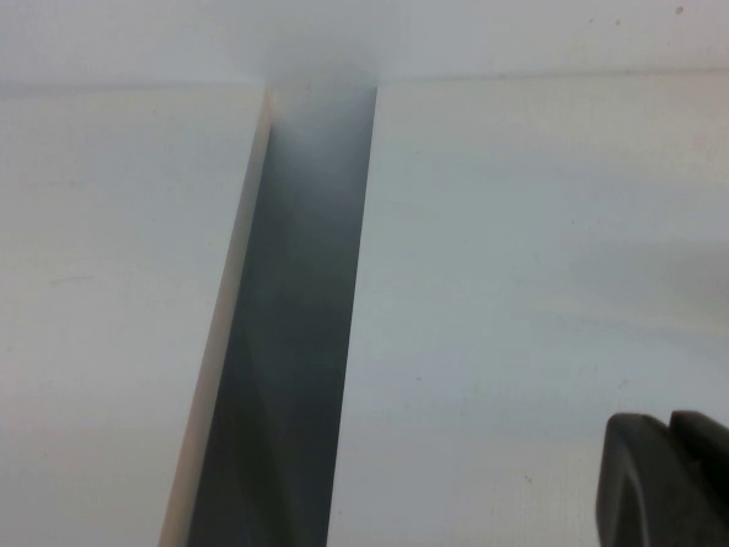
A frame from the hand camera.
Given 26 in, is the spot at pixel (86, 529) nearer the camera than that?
yes
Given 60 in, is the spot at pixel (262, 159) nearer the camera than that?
yes
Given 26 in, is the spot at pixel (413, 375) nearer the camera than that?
yes
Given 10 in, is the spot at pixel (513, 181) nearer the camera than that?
no
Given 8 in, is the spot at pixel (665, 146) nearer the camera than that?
no
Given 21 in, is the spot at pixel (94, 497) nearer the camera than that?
yes
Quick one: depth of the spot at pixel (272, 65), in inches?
23.5 in
